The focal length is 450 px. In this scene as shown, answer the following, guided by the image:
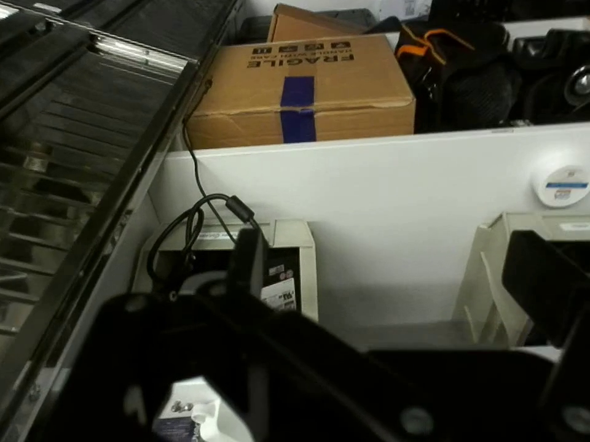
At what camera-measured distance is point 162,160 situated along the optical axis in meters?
0.569

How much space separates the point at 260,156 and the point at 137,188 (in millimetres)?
174

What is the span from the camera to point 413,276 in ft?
2.325

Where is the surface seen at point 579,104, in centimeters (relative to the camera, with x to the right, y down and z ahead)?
(44.8, -18.5, 70.5)

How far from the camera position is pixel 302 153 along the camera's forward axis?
594mm

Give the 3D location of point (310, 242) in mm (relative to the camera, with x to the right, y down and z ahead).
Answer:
(19, 27, 570)

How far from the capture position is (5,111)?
1.742 ft

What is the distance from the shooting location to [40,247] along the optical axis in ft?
1.286

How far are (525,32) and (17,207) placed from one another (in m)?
0.829

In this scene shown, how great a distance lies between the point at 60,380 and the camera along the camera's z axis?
326 mm

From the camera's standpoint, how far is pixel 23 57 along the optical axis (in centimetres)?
63.3

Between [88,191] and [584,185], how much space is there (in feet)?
2.060

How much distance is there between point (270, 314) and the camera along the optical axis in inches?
3.81

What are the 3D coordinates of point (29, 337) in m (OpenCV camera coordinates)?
(-0.181, 0.079, 0.310)

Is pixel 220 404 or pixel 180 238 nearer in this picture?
pixel 220 404

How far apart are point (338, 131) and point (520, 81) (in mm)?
303

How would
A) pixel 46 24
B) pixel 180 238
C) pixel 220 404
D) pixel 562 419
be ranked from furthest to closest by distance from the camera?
pixel 46 24, pixel 180 238, pixel 220 404, pixel 562 419

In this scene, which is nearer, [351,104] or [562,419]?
[562,419]

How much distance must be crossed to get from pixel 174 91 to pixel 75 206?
0.272m

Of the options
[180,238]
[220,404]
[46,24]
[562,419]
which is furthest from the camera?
[46,24]

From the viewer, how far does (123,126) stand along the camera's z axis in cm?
56.3

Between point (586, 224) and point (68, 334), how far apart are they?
24.09 inches
